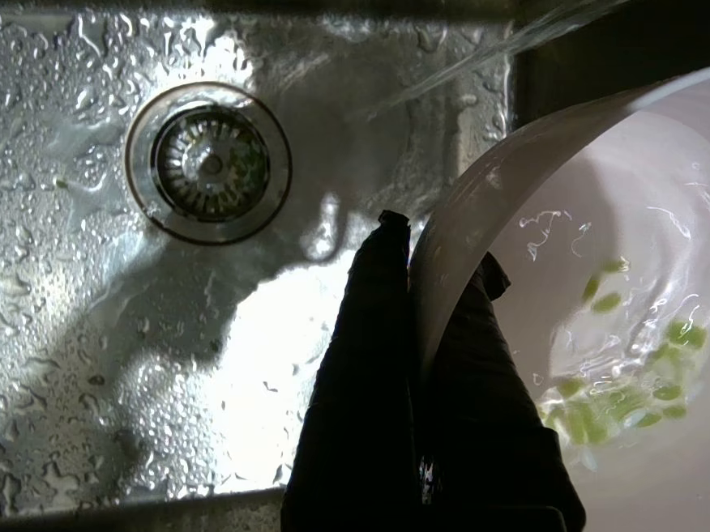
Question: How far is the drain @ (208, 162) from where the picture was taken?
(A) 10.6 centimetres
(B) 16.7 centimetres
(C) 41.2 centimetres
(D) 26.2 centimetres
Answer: (C)

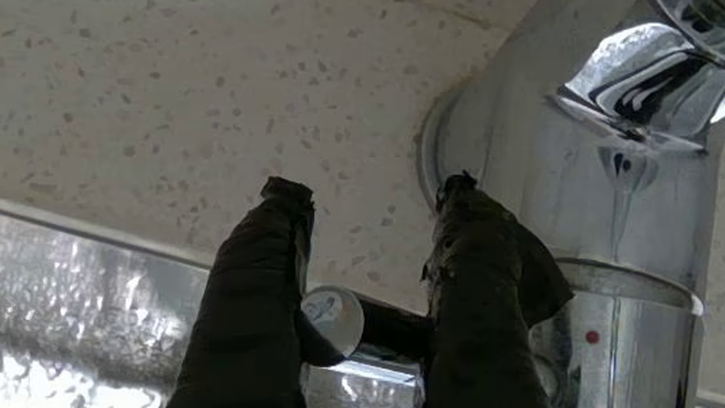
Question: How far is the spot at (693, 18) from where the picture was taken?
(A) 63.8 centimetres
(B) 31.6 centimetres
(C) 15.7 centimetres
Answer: (C)

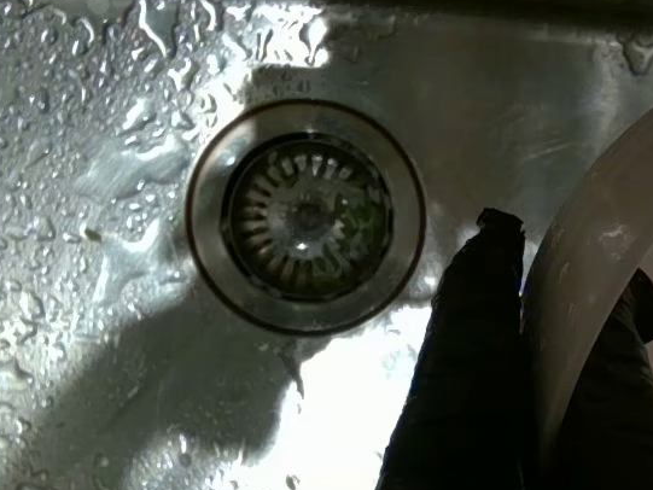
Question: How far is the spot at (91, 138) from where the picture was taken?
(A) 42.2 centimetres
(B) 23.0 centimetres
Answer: (A)

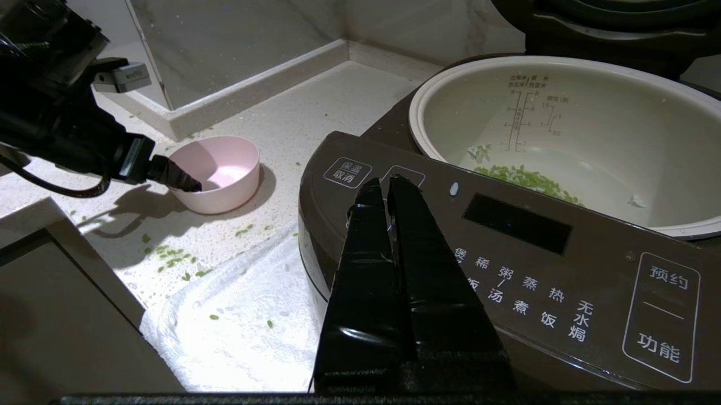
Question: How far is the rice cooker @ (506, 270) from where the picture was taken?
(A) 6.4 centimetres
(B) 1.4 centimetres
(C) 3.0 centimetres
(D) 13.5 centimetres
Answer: (D)

